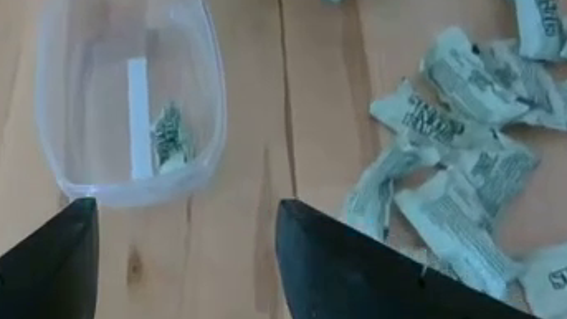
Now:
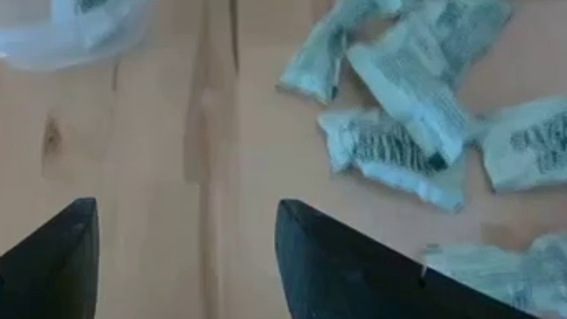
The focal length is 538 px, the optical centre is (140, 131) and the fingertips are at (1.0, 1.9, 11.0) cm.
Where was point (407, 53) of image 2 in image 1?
[448, 200]
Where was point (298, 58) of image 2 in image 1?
[351, 202]
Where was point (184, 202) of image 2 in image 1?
out of view
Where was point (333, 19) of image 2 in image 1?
[380, 166]
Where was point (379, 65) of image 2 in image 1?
[424, 210]
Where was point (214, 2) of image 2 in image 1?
[273, 148]
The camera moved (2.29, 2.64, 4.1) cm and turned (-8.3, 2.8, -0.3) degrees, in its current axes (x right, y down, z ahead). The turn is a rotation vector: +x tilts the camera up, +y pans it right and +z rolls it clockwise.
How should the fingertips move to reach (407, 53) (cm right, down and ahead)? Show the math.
In image 1: (448, 200)
Lens distortion: small
With the camera's turn undone = (448, 200) rotated by (8.3, -2.8, 0.3) degrees = (412, 122)
Shift in y = 122 - 53 = 69 px
Pixels from centre = 122 - 131 = -9 px
Depth = (focal length · move down - pixels from centre · move ahead) / shift = (538 · 2.64 - (-9) · 4.1) / 69 = (1420.32 - (-36.9)) / 69 = 1457.22 / 69 = 21.1 cm
Right of the camera = (x - centre x) · depth / focal length = (407 - 140) · 21.1 / 538 = 10.5 cm
Down from the camera = (y - centre y) · depth / focal length = (53 - 131) · 21.1 / 538 = -3.1 cm
From the fingertips = (right, down, depth) - fingertips = (10.5, -3.1, 21.1) - (1.0, 1.9, 11.0) = (9.5, -5.0, 10.1) cm
Between the fingers? no
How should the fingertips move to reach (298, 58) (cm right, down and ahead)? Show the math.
In image 1: (351, 202)
Lens distortion: small
With the camera's turn undone = (351, 202) rotated by (8.3, -2.8, 0.3) degrees = (319, 124)
Shift in y = 124 - 58 = 66 px
Pixels from centre = 124 - 131 = -7 px
Depth = (focal length · move down - pixels from centre · move ahead) / shift = (538 · 2.64 - (-7) · 4.1) / 66 = (1420.32 - (-28.7)) / 66 = 1449.02 / 66 = 22.0 cm
Right of the camera = (x - centre x) · depth / focal length = (298 - 140) · 22.0 / 538 = 6.5 cm
Down from the camera = (y - centre y) · depth / focal length = (58 - 131) · 22.0 / 538 = -3.0 cm
From the fingertips = (right, down, depth) - fingertips = (6.5, -3.0, 22.0) - (1.0, 1.9, 11.0) = (5.5, -4.9, 11.0) cm
Between the fingers? no
